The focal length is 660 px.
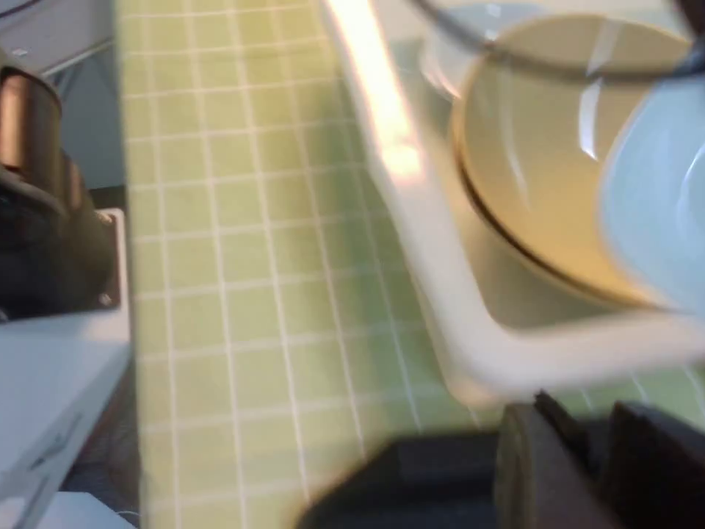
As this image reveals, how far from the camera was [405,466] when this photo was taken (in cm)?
40.6

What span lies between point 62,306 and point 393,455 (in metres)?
0.257

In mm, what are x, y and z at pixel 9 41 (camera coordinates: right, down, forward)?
(-423, -275, 819)

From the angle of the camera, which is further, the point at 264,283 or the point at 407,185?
the point at 264,283

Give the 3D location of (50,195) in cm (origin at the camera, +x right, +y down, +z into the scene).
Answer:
(-17.9, -4.1, 39.3)

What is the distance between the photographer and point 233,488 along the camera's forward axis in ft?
1.387

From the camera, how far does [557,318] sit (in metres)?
0.492

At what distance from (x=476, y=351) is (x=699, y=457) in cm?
23.3

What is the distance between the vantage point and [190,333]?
0.474m

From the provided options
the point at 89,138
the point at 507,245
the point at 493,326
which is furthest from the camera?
the point at 89,138

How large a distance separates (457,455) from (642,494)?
1.062 feet

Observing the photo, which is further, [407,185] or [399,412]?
[399,412]

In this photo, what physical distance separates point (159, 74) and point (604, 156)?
1.258 feet

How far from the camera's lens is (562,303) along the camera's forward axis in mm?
498

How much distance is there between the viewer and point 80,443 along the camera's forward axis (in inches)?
20.73

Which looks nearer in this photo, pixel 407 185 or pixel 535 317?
pixel 407 185

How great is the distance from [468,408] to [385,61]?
0.236 m

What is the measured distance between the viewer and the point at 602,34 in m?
0.502

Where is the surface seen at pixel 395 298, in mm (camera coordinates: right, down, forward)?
(32, 26, 498)

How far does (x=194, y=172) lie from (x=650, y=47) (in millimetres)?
359

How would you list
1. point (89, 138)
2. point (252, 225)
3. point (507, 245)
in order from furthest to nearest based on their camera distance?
point (89, 138) > point (252, 225) > point (507, 245)

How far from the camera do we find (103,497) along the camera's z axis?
1.061m

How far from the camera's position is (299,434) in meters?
0.443
